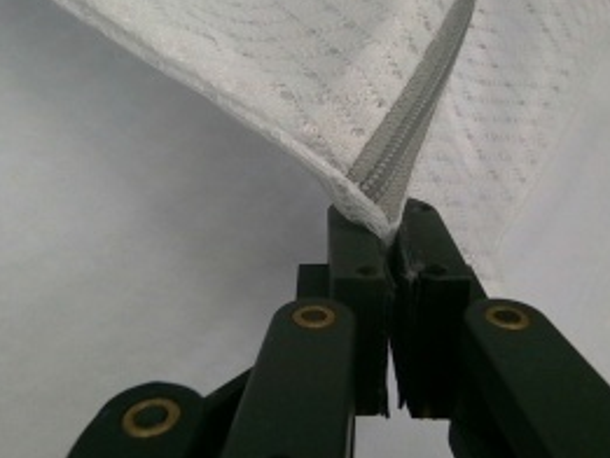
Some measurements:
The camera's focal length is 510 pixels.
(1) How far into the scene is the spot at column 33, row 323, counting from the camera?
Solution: 10.3 centimeters
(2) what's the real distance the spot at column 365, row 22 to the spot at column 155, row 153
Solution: 6.2 centimeters
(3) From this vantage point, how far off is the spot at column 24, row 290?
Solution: 10.4 centimeters
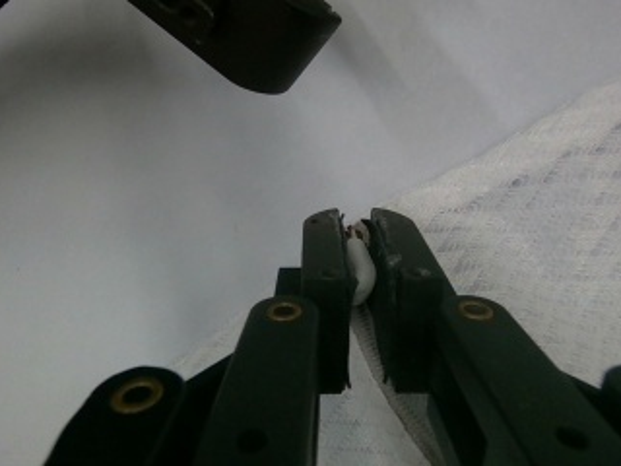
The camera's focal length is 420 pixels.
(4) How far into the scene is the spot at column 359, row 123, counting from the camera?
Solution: 13.4 centimeters
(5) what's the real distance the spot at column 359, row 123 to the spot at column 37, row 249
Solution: 13.0 centimeters
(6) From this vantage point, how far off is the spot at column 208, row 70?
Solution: 16.8 centimeters
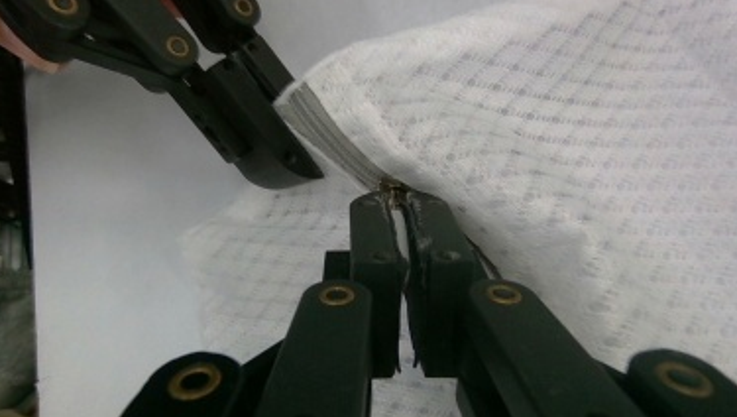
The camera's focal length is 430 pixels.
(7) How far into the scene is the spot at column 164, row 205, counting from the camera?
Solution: 16.7 centimeters
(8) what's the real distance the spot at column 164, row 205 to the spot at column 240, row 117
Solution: 7.7 centimeters
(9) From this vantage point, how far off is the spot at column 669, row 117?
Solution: 11.9 centimeters
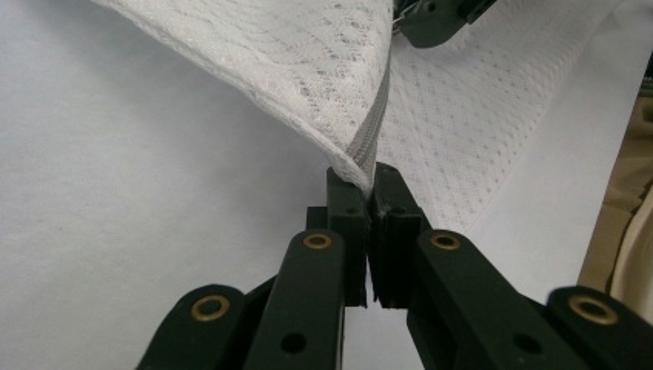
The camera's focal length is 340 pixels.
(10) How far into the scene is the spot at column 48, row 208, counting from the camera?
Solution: 9.2 centimeters
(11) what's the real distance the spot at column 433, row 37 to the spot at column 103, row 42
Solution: 11.5 centimeters
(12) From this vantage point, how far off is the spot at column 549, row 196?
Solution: 16.2 centimeters
